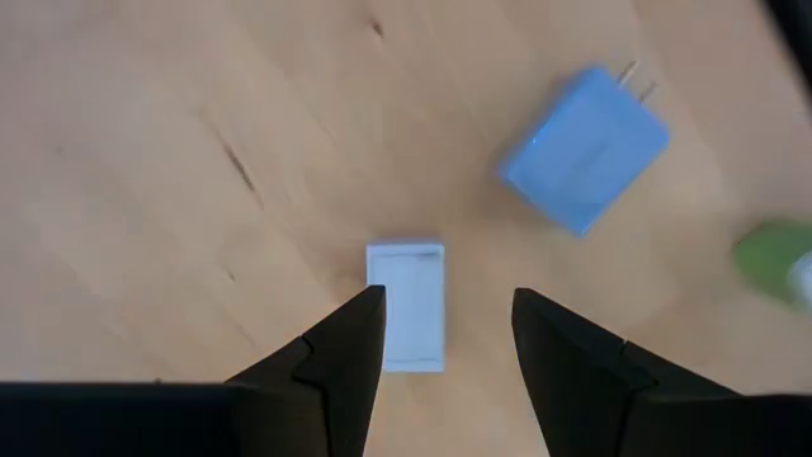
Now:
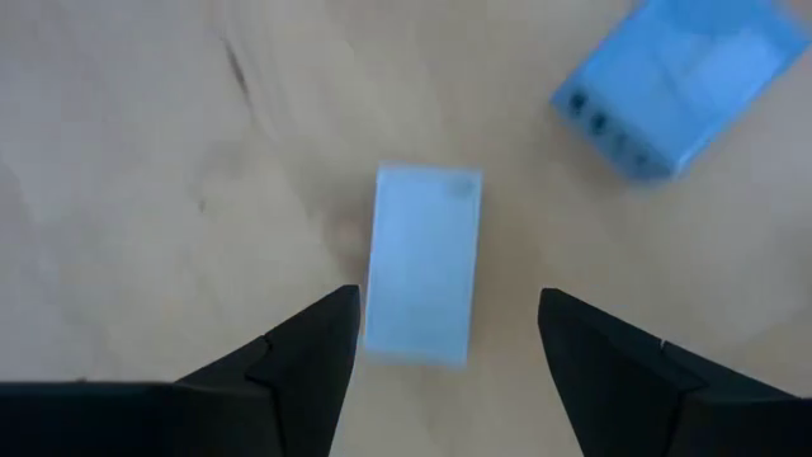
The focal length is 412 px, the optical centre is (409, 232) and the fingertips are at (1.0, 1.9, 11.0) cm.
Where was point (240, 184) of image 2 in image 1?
[257, 257]
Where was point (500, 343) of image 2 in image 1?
[468, 350]
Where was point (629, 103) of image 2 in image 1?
[546, 192]
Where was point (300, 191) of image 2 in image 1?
[305, 258]
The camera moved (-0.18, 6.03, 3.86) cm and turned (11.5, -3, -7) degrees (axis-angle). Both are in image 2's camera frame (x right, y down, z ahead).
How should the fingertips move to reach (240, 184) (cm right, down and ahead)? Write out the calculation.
In image 1: (257, 257)
Lens distortion: small
Without the rotation = (257, 257) rotated by (-11.5, 3, 7) degrees = (270, 323)
Disparity in y = 323 − 184 = 139 px
Pixels from centre = 323 − 232 = 91 px
Depth = (focal length × move down − pixels from centre × move ahead) ÷ disparity = (412 × 6.03 − 91 × 3.86) ÷ 139 = (2484.36 − 351.26) ÷ 139 = 2133.1 ÷ 139 = 15.3 cm
Right of the camera = (x − centre x) × depth ÷ focal length = (240 − 409) × 15.3 ÷ 412 = -6.3 cm
Down from the camera = (y − centre y) × depth ÷ focal length = (184 − 232) × 15.3 ÷ 412 = -1.8 cm
Offset = (right, down, depth) − fingertips = (-6.3, -1.8, 15.3) − (1.0, 1.9, 11.0) = (-7.3, -3.7, 4.3) cm
Would the fingertips close on that exact spot? no
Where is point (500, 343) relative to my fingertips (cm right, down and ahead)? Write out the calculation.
In image 1: (468, 350)
Lens distortion: small
Without the rotation = (468, 350) rotated by (-11.5, 3, 7) degrees = (475, 456)
Disparity in y = 456 − 343 = 113 px
Pixels from centre = 456 − 232 = 224 px
Depth = (focal length × move down − pixels from centre × move ahead) ÷ disparity = (412 × 6.03 − 224 × 3.86) ÷ 113 = (2484.36 − 864.64) ÷ 113 = 1619.72 ÷ 113 = 14.3 cm
Right of the camera = (x − centre x) × depth ÷ focal length = (500 − 409) × 14.3 ÷ 412 = 3.2 cm
Down from the camera = (y − centre y) × depth ÷ focal length = (343 − 232) × 14.3 ÷ 412 = 3.9 cm
Offset = (right, down, depth) − fingertips = (3.2, 3.9, 14.3) − (1.0, 1.9, 11.0) = (2.2, 2.0, 3.3) cm
Would the fingertips close on that exact spot? no
